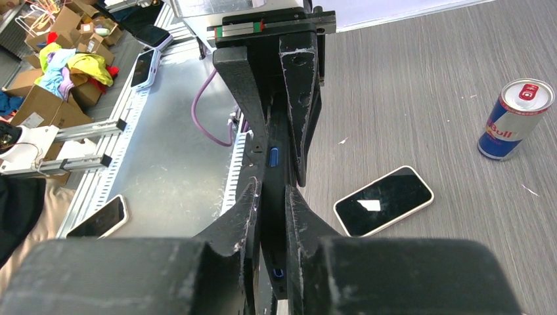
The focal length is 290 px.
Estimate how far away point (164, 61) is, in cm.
90.9
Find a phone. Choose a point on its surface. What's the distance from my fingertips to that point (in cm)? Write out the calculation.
Where the fingertips would meet: pixel (274, 190), depth ≈ 14.9 cm
Phone: pixel (397, 193), depth ≈ 46.7 cm
Forward = object depth − fingertip depth = 46.7 − 14.9 = 31.8 cm
Right of the fingertips ≈ 19.7 cm
Down from the fingertips ≈ 4.2 cm
Distance = √(forward² + right² + down²) = √(31.8² + 19.7² + 4.2²) = 37.6 cm
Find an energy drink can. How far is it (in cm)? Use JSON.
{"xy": [527, 96], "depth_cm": 34.7}
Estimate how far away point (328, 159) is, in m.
0.551
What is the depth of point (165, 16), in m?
1.050
